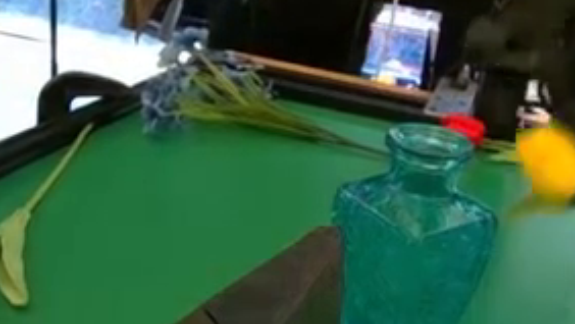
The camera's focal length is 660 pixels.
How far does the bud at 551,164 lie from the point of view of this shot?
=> 38.0 centimeters, roughly.
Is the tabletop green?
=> Yes, it's green.
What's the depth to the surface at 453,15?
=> The depth is 107.5 centimeters.
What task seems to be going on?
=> The robot seems to be arranging artificial flowers in a vase.
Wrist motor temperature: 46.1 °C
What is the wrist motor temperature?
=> 46.1 °C
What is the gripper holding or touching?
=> Nothing that can be clearly seen.
